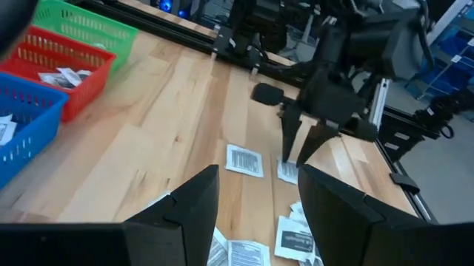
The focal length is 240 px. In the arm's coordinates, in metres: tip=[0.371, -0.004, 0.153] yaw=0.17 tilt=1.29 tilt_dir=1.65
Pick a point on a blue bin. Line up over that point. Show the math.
Blue bin: at (30, 100)
Going straight down, the gripper lands: below the image
Gap right in the image ≈ -0.213 m
Gap up in the image ≈ 0.151 m
Image right, in the arm's axes = (cos(yaw), sin(yaw)) = (cos(0.17), sin(0.17)) = (0.986, 0.169)
Image up, in the arm's axes = (-sin(yaw), cos(yaw)) = (-0.169, 0.986)
Move = gap right · image right + gap up · image up = -0.213 · (0.986, 0.169) + 0.151 · (-0.169, 0.986) = (-0.236, 0.113) m
Target = tip + move = (0.371, -0.004) + (-0.236, 0.113) = (0.135, 0.109) m
Distance to move = √((-0.236)² + 0.113²) = 0.262 m
Already lined up (within 0.02 m)? 0.262 ≥ 0.02, so no
